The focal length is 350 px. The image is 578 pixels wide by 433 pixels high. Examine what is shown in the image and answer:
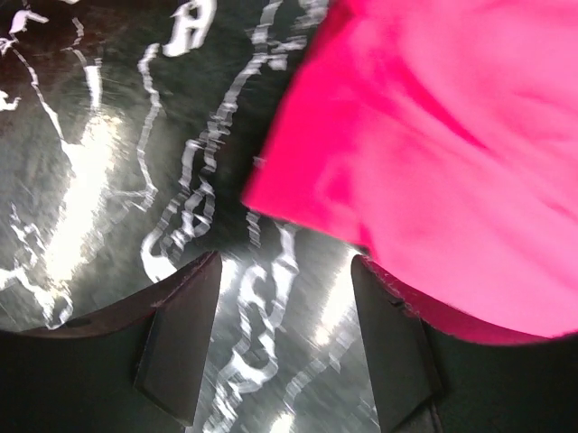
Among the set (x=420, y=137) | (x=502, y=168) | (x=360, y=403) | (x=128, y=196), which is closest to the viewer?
(x=128, y=196)

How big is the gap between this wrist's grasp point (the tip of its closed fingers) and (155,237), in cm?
7.0

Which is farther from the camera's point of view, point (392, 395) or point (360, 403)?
point (360, 403)

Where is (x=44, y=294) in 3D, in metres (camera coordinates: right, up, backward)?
(-0.118, -0.036, -0.167)

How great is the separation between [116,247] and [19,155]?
56 mm

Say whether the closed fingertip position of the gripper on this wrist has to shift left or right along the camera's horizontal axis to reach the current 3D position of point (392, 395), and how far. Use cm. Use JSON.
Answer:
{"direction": "right", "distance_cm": 2.9}

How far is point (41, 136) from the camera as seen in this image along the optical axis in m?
0.150

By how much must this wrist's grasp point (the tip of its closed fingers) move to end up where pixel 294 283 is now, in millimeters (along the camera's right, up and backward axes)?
(4, -17, -50)

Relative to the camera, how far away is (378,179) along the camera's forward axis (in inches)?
7.38

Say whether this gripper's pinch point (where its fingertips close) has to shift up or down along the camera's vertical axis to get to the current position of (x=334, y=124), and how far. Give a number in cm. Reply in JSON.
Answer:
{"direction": "up", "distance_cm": 6.7}

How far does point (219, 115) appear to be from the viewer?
0.546ft

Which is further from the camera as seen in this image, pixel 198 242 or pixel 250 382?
pixel 250 382

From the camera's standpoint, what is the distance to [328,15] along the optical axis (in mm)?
167

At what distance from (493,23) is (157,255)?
0.214m

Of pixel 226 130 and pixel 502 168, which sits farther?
pixel 502 168

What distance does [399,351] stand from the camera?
0.089 m

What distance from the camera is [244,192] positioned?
0.179m

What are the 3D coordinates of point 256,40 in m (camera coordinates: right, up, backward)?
(-0.016, 0.084, -0.162)

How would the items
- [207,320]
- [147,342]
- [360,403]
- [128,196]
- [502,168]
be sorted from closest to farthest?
[147,342] → [207,320] → [128,196] → [502,168] → [360,403]

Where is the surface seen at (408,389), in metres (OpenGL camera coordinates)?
(0.028, -0.040, -0.082)

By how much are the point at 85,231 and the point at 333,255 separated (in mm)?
128

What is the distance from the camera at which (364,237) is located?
0.197m

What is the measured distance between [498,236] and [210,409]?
0.202 metres

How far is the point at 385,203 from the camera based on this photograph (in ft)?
0.635

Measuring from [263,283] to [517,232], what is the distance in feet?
0.539

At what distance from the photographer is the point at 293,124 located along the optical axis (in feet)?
0.573

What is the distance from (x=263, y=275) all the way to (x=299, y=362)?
2.49 inches
